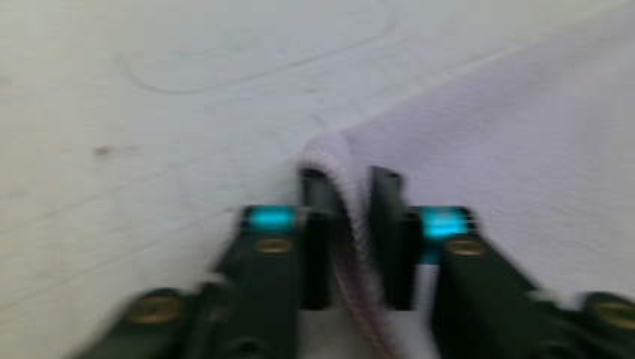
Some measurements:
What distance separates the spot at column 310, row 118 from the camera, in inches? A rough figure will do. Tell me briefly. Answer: The spot at column 310, row 118 has a depth from the camera of 5 in.
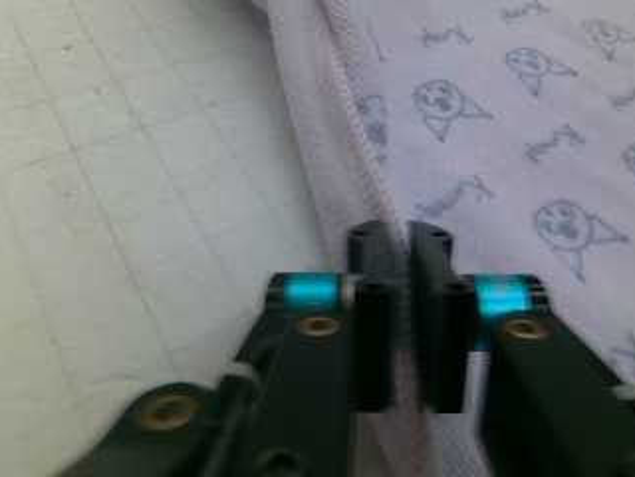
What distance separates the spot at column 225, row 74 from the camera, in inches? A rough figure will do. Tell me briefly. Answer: The spot at column 225, row 74 has a depth from the camera of 6 in.
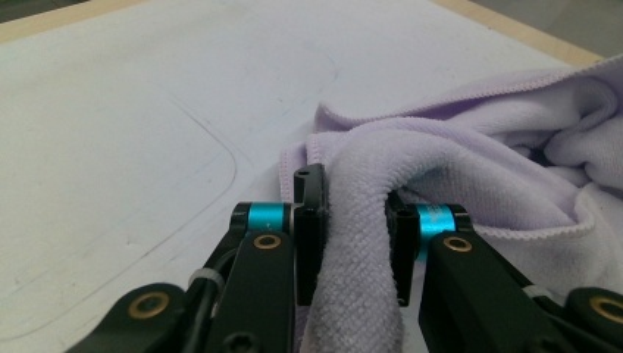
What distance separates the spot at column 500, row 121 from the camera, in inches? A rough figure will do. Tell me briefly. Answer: The spot at column 500, row 121 has a depth from the camera of 6 in.
